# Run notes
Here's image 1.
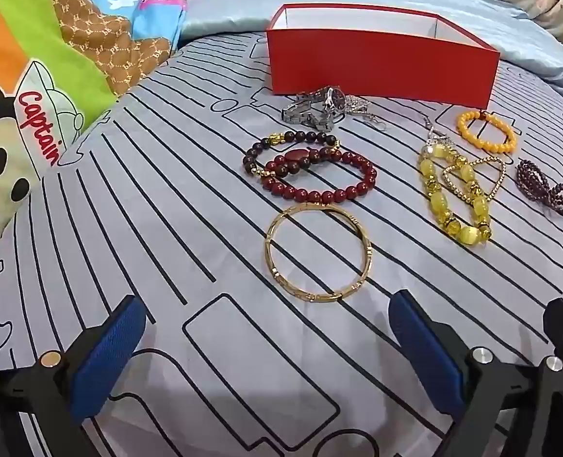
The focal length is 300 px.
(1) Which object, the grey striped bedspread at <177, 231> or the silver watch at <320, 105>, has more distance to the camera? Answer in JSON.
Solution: {"value": "silver watch"}
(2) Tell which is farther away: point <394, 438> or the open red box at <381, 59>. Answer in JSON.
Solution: {"value": "open red box at <381, 59>"}
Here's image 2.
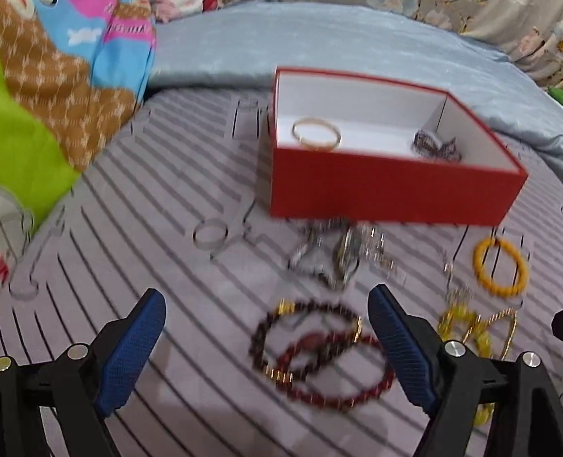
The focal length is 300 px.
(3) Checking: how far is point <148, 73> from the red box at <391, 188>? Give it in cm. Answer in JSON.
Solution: {"value_cm": 38.3}
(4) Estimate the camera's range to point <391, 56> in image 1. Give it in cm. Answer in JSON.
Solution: {"value_cm": 21.8}
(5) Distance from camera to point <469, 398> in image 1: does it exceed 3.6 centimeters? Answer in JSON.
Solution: {"value": true}
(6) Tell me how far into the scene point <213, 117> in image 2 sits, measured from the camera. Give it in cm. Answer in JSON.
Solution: {"value_cm": 33.6}
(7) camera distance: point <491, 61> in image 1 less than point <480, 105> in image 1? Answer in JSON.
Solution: {"value": true}
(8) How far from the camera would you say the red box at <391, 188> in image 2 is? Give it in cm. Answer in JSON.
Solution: {"value_cm": 20.6}
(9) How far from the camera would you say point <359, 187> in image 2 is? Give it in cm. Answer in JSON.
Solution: {"value_cm": 20.6}
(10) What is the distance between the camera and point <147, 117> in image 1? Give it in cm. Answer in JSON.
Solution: {"value_cm": 25.6}
